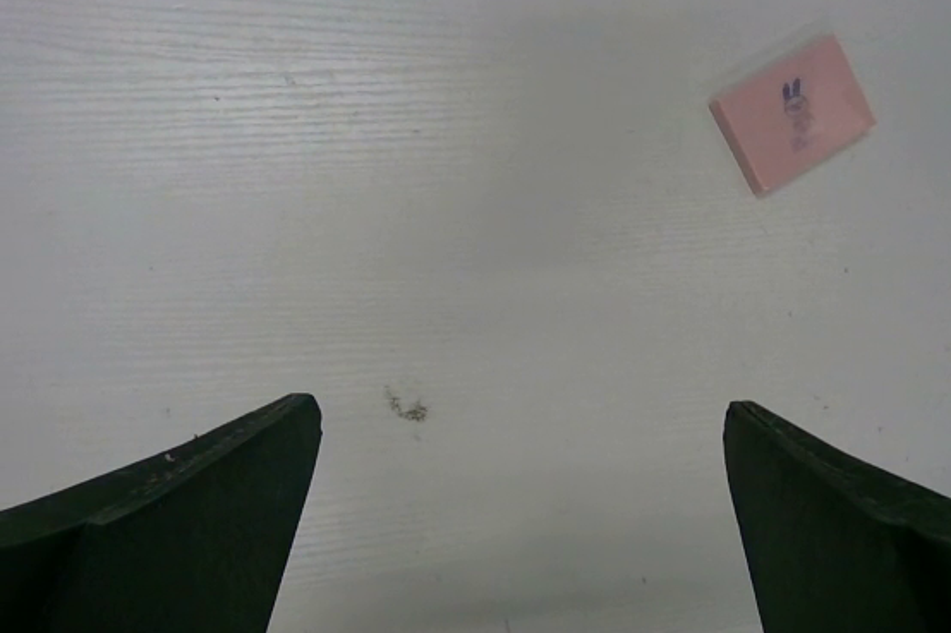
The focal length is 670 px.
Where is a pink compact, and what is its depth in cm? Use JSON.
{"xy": [799, 110], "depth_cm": 33.2}
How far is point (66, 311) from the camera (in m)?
0.284
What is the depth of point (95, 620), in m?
0.078
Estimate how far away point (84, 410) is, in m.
0.287
